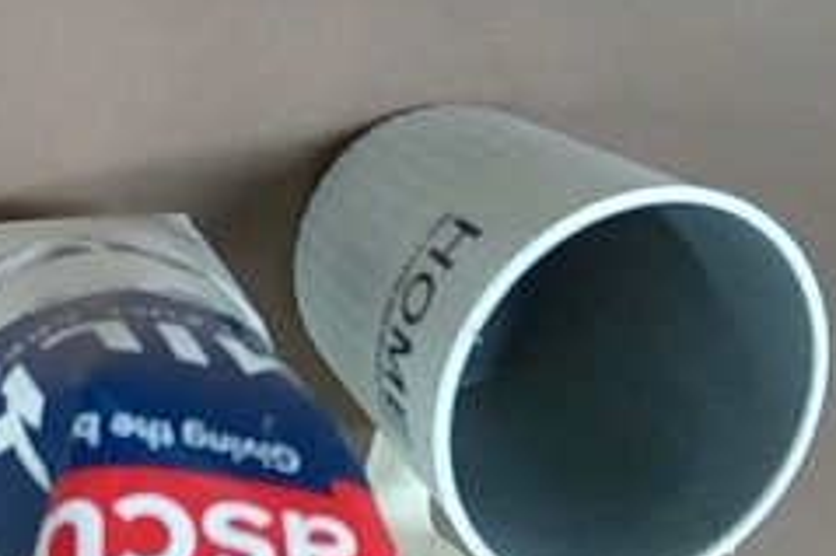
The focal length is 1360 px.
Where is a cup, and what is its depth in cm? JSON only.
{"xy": [575, 340], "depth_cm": 32.8}
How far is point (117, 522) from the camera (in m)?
0.13
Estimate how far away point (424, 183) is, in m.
0.28
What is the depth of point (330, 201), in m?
0.31
